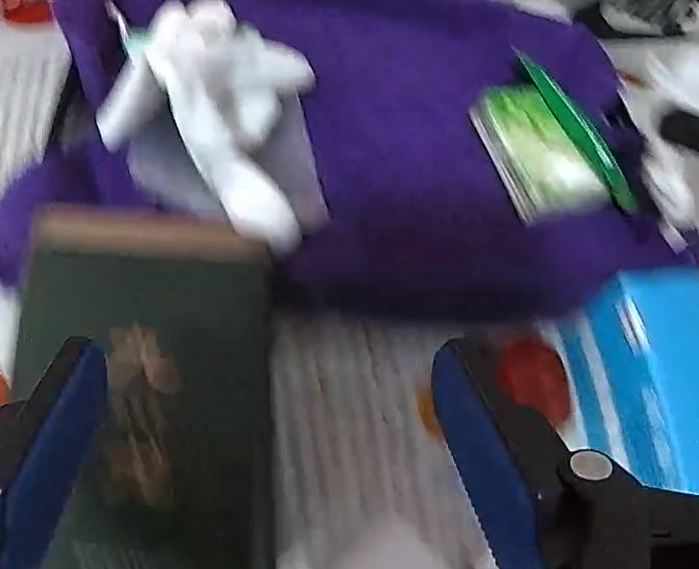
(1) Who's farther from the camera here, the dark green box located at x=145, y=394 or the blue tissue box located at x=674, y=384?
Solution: the blue tissue box
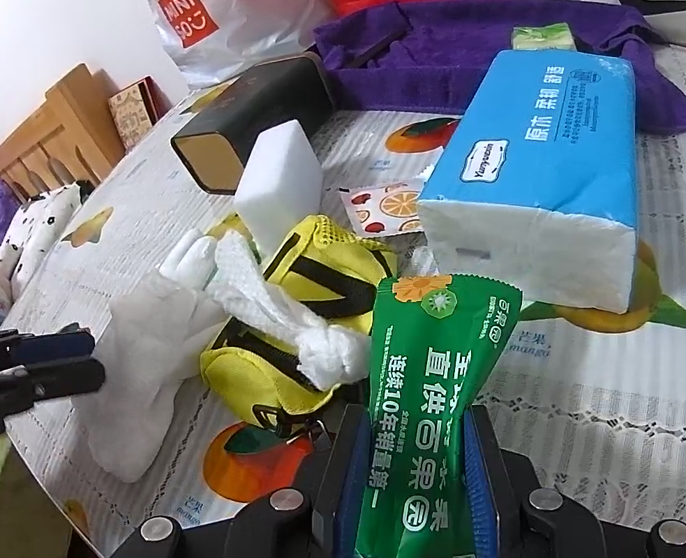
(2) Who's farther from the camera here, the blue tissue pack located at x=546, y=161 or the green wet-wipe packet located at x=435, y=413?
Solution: the blue tissue pack
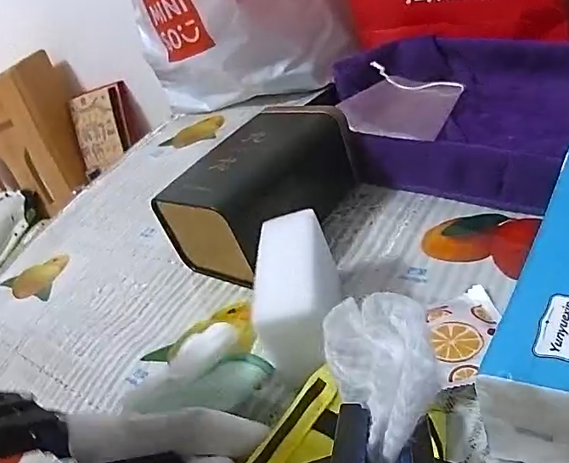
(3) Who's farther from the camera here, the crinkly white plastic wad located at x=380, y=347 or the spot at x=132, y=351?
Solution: the spot at x=132, y=351
